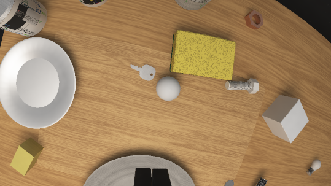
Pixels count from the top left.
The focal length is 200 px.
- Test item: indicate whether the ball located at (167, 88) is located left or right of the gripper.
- right
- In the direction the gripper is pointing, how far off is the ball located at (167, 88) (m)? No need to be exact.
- 0.20 meters
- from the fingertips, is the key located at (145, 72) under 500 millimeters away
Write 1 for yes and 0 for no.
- 1
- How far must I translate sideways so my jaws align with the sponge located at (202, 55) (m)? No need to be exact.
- 0.09 meters right
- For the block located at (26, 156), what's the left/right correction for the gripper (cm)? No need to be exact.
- 20 centimeters left
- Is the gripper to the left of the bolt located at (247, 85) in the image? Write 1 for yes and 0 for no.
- 1
